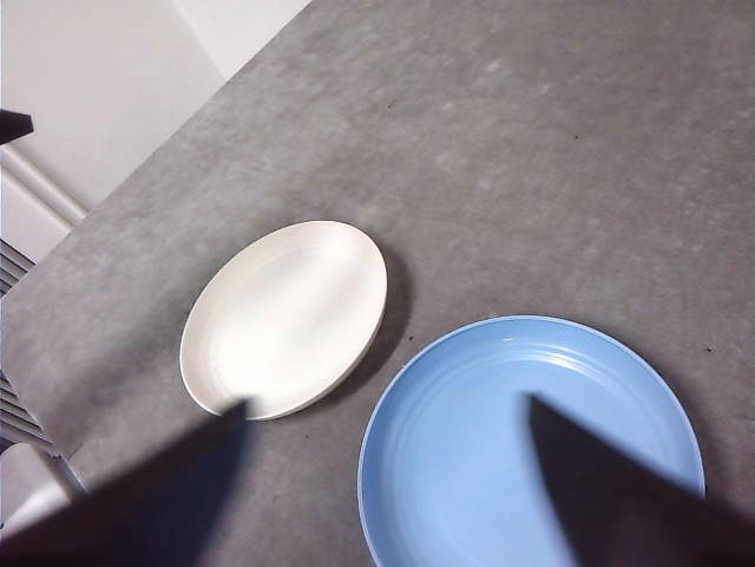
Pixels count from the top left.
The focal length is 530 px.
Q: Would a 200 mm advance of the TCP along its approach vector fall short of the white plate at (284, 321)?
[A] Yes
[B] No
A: A
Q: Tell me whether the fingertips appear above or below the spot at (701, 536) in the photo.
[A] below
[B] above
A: B
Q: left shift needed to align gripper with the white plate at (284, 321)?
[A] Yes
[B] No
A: A
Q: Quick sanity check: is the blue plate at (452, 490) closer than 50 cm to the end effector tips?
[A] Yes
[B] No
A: A
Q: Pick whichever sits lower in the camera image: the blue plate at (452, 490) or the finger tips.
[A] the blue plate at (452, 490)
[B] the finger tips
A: A
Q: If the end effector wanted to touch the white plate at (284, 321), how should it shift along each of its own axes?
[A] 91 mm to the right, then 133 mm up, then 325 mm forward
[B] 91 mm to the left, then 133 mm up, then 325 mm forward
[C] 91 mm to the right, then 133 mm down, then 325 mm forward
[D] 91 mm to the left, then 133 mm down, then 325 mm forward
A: D
